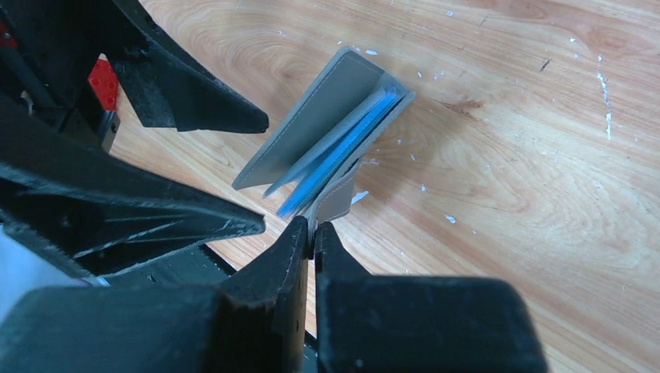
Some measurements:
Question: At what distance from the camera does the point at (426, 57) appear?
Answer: Approximately 215 millimeters.

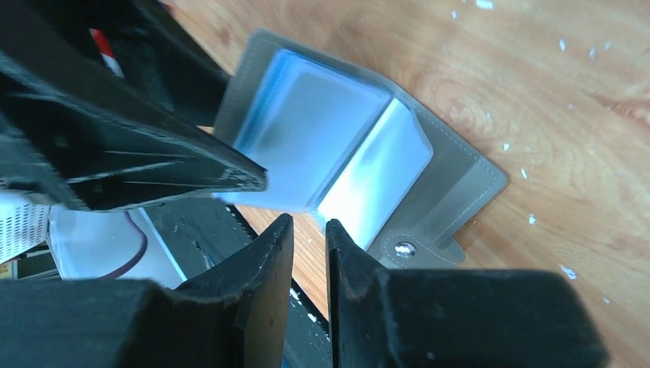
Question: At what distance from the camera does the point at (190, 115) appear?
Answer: Approximately 174 millimeters.

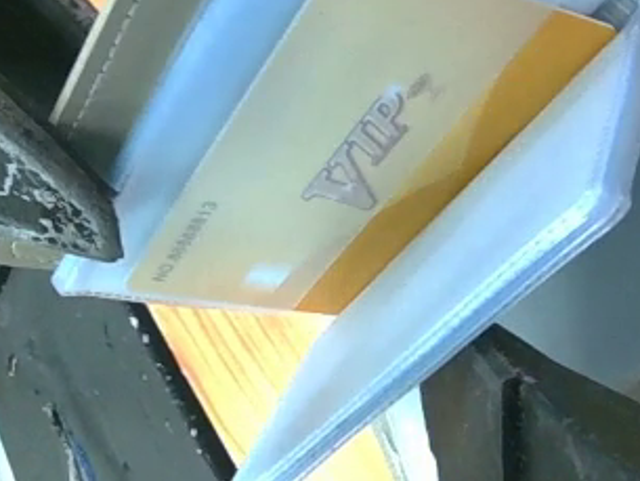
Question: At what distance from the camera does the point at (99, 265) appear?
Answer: Approximately 152 millimeters.

